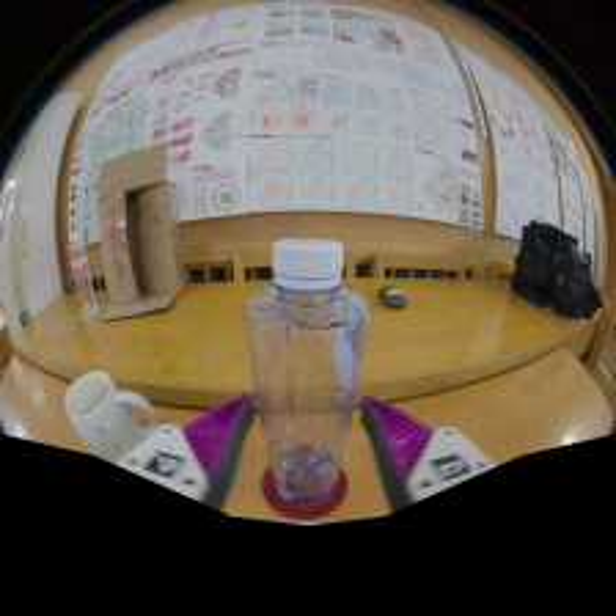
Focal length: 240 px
The picture puts the spot at pixel <411, 204> at a depth of 66.1 cm.
Comparing the spot at pixel <218, 268> and the spot at pixel <361, 449>, the more distant object is the spot at pixel <218, 268>.
The z-distance from the camera to the spot at pixel <320, 147> is 57.9 cm.
From where the picture was taken, the spot at pixel <317, 367> is about 10.3 cm away.
The distance separating the spot at pixel <259, 270> and the spot at pixel <218, 268> is roughly 13.8 cm.
distance from the spot at pixel <411, 204> to the spot at pixel <419, 127> is roughly 28.9 cm
In camera coordinates, the spot at pixel <259, 270> has a depth of 71.7 cm.
